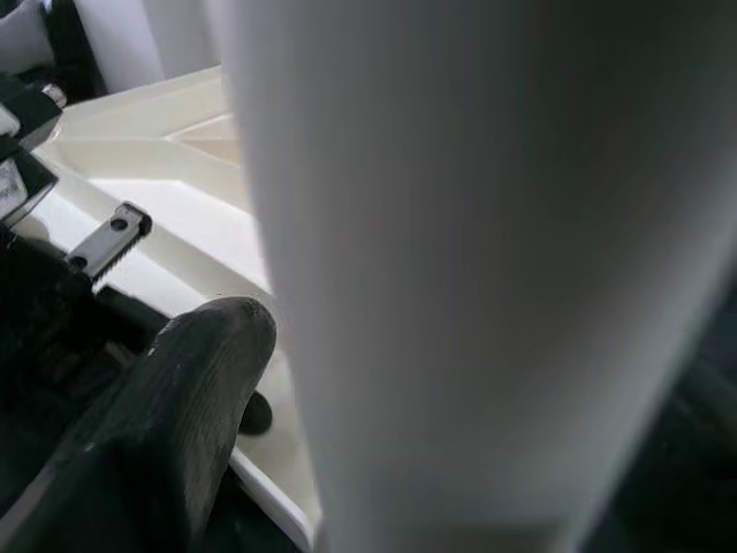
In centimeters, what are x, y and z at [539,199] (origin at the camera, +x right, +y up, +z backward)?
(2.0, 0.8, -5.5)

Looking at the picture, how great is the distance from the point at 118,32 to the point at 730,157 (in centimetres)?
94.8

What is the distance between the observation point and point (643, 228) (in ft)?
0.208

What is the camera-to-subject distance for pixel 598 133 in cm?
5.2

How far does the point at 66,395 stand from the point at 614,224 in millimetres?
168

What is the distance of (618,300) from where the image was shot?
68 mm

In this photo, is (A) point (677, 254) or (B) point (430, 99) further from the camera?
(A) point (677, 254)

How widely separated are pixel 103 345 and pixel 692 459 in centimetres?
17.6

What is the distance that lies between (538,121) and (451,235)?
1.6 centimetres

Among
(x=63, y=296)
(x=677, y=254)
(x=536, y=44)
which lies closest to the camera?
(x=536, y=44)

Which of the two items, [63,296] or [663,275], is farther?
[63,296]

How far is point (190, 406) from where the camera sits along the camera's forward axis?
0.200 feet

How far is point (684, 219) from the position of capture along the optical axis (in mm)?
66

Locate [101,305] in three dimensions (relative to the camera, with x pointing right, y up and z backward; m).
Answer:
(-0.093, -0.012, -0.162)

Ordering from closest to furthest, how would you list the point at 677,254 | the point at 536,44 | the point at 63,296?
the point at 536,44
the point at 677,254
the point at 63,296

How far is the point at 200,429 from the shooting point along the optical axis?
6.2 cm

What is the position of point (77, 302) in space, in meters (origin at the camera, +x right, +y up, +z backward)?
(-0.094, -0.010, -0.151)

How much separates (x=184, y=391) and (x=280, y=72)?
0.137 ft

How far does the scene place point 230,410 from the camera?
7.0cm

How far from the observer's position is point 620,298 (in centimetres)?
6.8

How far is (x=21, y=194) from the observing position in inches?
4.87

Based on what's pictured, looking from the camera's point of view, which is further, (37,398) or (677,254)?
(37,398)

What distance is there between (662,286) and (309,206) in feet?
0.178
